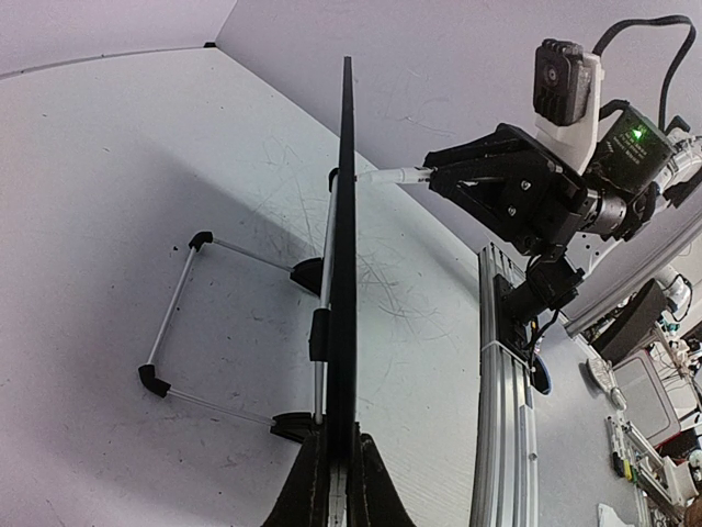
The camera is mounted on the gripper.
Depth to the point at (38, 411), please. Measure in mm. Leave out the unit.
163

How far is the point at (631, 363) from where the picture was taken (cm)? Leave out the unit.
124.1

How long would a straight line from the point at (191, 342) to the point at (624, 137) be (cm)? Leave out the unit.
36.8

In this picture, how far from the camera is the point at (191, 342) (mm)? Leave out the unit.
265

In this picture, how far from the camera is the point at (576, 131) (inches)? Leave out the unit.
8.1

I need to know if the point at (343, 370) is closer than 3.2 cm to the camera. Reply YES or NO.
NO

